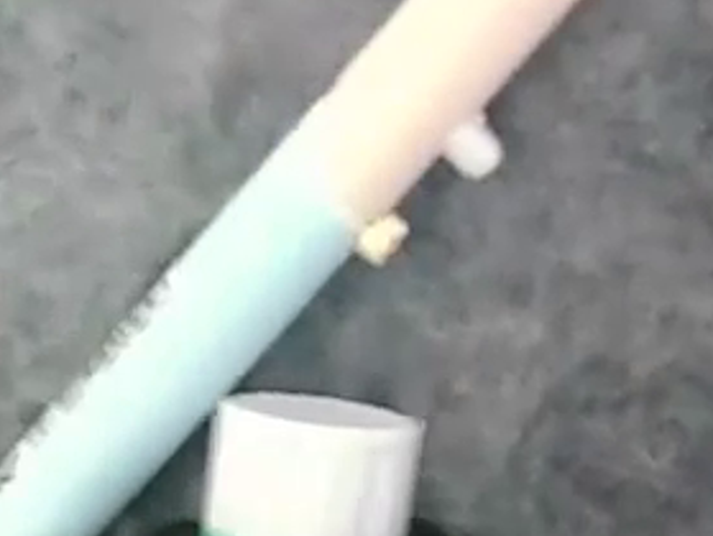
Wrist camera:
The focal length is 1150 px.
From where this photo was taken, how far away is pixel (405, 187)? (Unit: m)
0.117 meters

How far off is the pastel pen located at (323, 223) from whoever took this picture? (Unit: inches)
4.5 inches

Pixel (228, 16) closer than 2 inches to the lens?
No

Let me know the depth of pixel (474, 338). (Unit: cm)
12.3 centimeters

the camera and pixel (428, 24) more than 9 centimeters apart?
Yes

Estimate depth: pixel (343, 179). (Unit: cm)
11.3 centimeters

